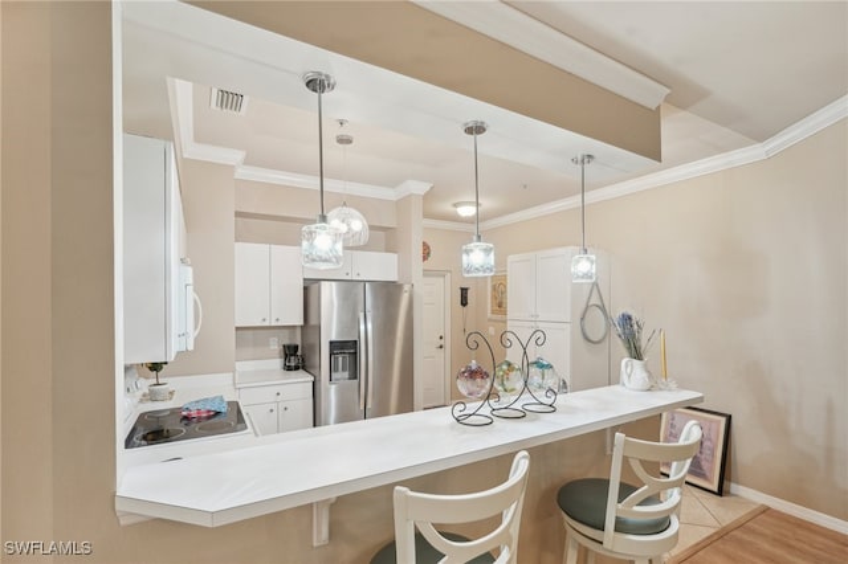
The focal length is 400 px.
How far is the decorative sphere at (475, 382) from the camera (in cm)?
164.5
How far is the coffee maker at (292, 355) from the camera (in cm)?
409.8
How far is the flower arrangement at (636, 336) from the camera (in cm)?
226.2
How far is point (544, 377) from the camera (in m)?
1.844
